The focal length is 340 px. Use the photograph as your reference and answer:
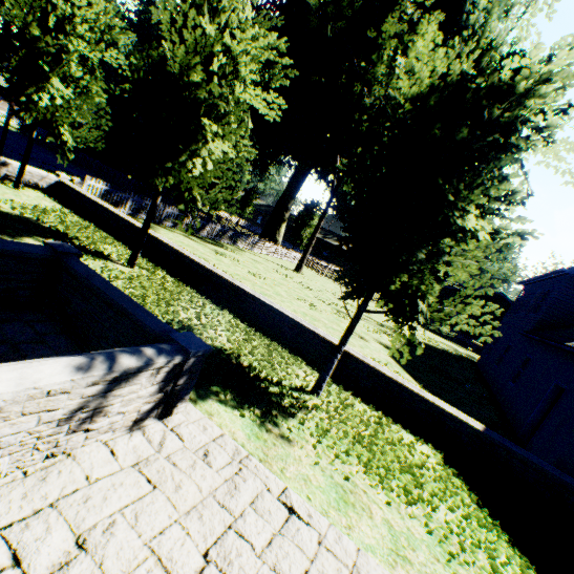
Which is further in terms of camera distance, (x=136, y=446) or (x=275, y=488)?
(x=275, y=488)

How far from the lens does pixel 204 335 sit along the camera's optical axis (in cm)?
755

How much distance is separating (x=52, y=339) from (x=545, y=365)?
51.2 ft

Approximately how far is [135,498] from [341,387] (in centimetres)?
578

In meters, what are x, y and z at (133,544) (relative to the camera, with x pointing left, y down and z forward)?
(1.30, 2.17, 2.71)

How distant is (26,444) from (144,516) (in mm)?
1217

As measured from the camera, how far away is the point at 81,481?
302cm

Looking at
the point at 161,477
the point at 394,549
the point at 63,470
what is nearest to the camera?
the point at 63,470

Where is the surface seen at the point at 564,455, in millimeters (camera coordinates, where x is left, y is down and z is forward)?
(-6959, 4272, 8519)

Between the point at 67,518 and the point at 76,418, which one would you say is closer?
the point at 67,518

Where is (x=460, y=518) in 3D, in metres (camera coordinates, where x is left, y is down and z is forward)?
(-2.69, 3.62, 5.18)

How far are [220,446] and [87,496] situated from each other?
1.71 m

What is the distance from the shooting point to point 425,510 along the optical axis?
5028 mm

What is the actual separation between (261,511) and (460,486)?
4539 millimetres

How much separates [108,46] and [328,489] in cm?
9557

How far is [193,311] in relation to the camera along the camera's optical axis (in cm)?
874

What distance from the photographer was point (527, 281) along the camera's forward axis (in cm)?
2346

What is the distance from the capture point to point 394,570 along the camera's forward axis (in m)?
3.71

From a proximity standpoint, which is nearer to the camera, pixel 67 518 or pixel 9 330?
pixel 67 518

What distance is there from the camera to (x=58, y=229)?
1004 centimetres

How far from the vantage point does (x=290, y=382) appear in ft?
23.8

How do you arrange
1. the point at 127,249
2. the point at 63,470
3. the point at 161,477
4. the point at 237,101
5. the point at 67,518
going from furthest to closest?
the point at 127,249, the point at 237,101, the point at 161,477, the point at 63,470, the point at 67,518

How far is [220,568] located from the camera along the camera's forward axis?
9.37ft
